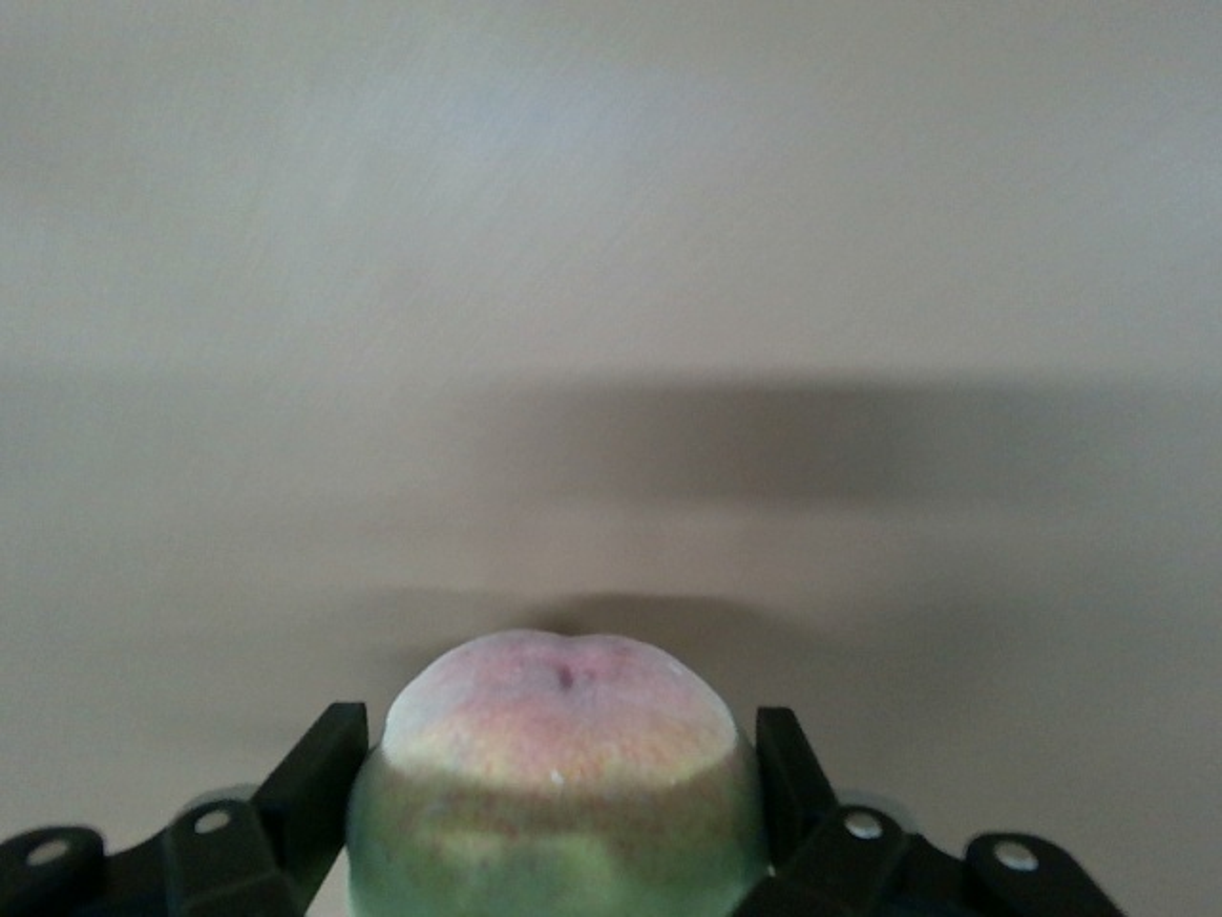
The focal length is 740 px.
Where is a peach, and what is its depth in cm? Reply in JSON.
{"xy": [548, 774], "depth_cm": 11.8}
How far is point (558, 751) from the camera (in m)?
0.121
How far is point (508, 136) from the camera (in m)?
0.167
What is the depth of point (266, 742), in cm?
20.2
